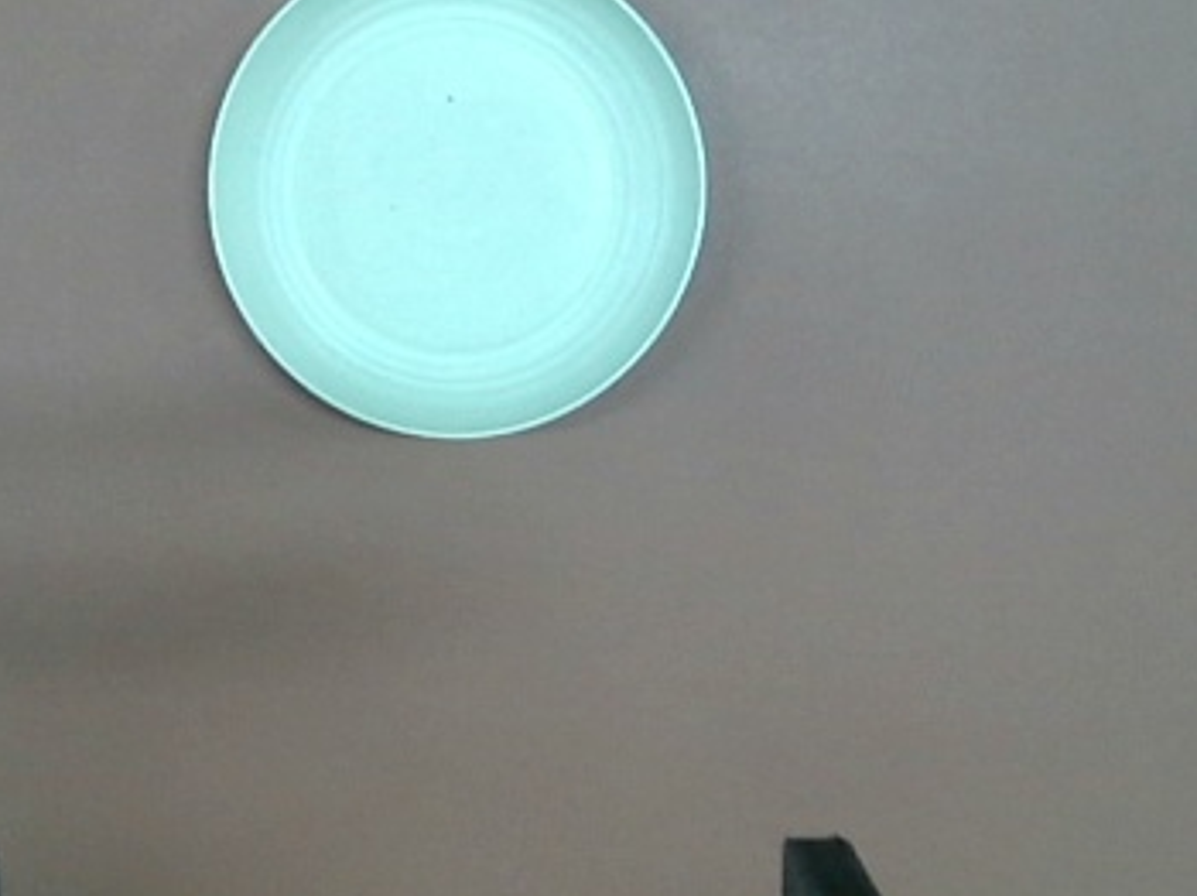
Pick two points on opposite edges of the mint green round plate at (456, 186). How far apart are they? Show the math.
Physical span ≈ 22.8 cm
Edge pixels: (206, 188), (706, 188)
Span in the image = 706 - 206 = 500 px
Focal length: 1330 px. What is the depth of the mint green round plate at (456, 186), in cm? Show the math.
Distance = focal length × physical span / span in the image = 1330 × 22.8 / 500 = 60.6 cm
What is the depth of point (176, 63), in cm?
61.1
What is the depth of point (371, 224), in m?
0.619
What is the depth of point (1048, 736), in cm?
65.8
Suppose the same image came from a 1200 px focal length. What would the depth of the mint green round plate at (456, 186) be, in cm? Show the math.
Distance = focal length × physical span / span in the image = 1200 × 22.8 / 500 = 54.7 cm
